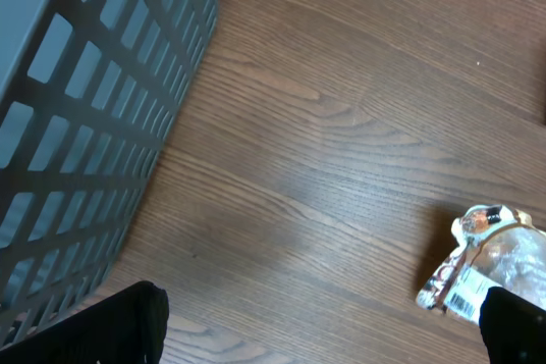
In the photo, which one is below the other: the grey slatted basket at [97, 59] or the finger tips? The finger tips.
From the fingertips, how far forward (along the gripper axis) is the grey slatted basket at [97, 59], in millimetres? 100 mm.
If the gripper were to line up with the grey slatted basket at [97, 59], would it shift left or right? Left.
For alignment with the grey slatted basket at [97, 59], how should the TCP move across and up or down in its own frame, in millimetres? 110 mm left, then 57 mm up.
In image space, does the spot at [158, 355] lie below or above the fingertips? Below.
